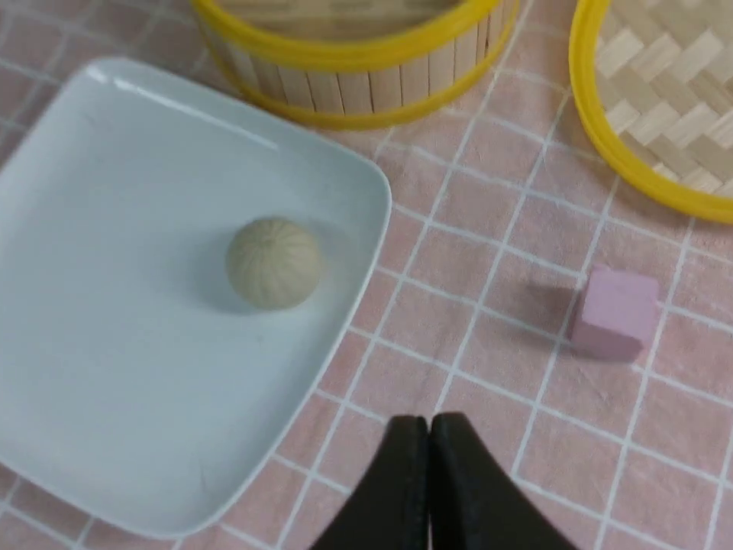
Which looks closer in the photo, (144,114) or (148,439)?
(148,439)

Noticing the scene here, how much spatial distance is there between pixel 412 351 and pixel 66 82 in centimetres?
29.0

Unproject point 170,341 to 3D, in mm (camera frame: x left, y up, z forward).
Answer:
(113, -39, 405)

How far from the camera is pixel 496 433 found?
36.6 centimetres

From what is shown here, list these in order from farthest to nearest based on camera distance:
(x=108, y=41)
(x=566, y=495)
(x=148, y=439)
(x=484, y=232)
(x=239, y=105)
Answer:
(x=108, y=41), (x=239, y=105), (x=484, y=232), (x=148, y=439), (x=566, y=495)

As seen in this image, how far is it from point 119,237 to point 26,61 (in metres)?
0.18

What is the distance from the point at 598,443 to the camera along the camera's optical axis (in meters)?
0.36

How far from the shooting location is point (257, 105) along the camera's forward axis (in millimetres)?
474

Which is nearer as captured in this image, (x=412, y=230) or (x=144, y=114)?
(x=412, y=230)

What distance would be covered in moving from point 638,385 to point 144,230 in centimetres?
30.6

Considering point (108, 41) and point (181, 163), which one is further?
point (108, 41)

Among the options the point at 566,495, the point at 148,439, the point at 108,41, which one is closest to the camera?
the point at 566,495

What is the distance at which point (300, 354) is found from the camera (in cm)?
39.0

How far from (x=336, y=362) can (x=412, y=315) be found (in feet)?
0.17

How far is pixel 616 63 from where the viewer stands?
1.468 feet

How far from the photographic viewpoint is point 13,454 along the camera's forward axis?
1.258 feet

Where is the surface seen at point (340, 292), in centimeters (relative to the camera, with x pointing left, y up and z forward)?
(1.5, -1.0, 40.0)

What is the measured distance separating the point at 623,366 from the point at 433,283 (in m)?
0.12

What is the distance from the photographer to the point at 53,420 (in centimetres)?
39.2

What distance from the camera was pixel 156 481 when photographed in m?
0.37

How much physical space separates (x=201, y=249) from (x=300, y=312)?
0.257 feet

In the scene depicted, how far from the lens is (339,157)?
1.401 feet

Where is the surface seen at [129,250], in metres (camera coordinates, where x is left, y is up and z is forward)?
(0.146, 0.015, 0.435)
